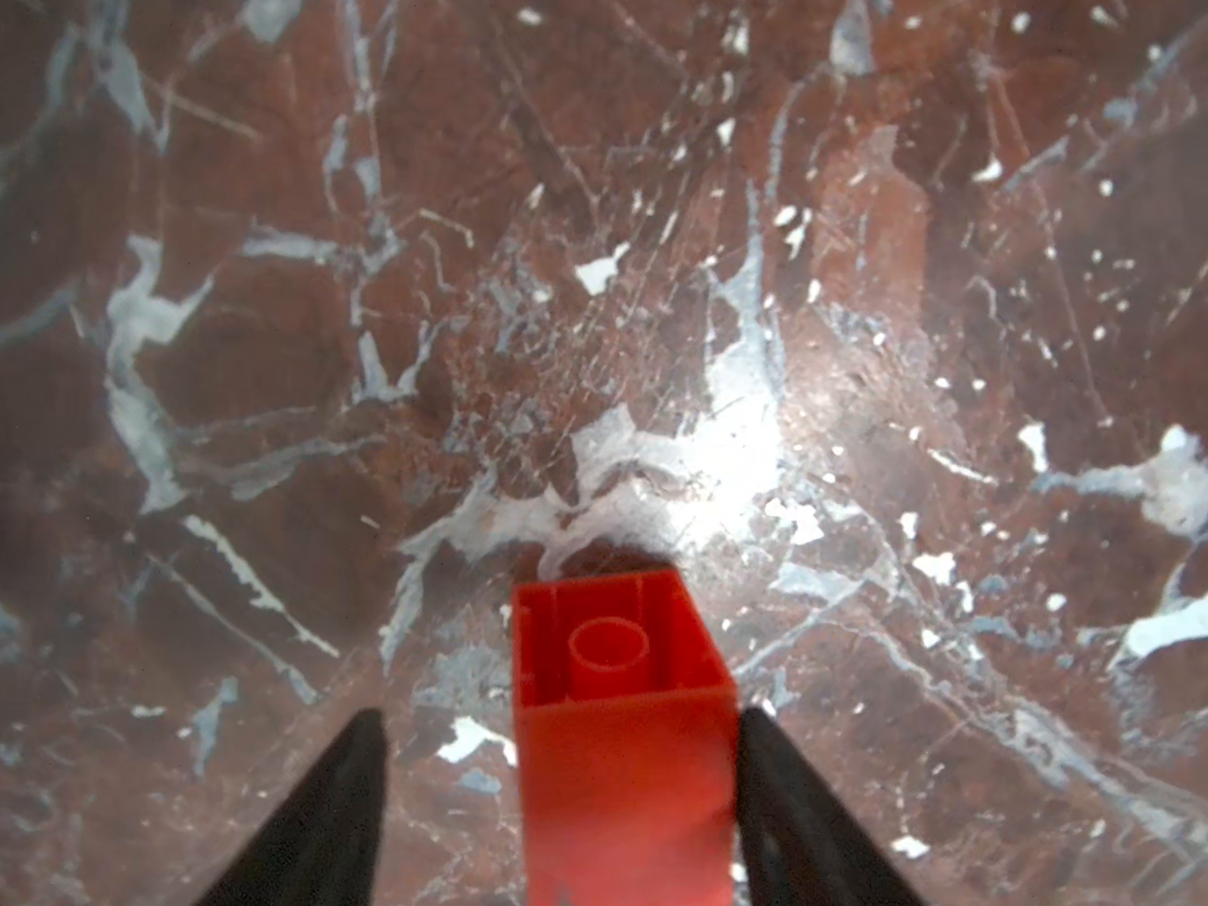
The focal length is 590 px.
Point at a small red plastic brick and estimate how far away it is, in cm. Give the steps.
Position in the image: (625, 701)
Opposite edges: (519, 759), (736, 740)
Apparent size = √((736 - 519)² + (759 - 740)²) = 218 px
Real size ≈ 3.1 cm
Distance = focal length · real size / apparent size = 590 · 3.1 / 218 = 8.4 cm
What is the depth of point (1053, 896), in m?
0.145
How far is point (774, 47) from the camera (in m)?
0.092
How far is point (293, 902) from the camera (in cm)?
6.4
